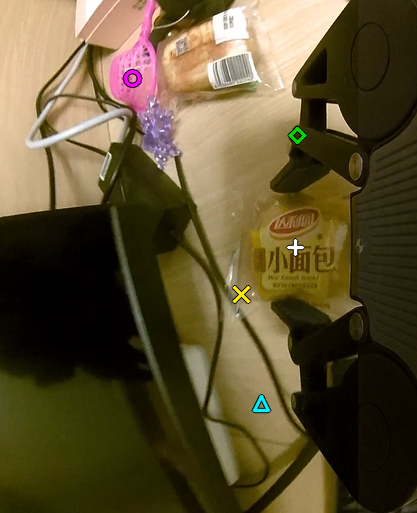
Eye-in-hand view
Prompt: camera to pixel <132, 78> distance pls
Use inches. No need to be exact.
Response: 8

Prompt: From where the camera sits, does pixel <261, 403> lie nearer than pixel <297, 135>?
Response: no

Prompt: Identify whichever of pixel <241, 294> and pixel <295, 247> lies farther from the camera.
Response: pixel <241, 294>

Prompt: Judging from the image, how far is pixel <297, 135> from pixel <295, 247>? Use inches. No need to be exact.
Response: 2

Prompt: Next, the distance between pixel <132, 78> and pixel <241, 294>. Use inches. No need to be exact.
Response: 8

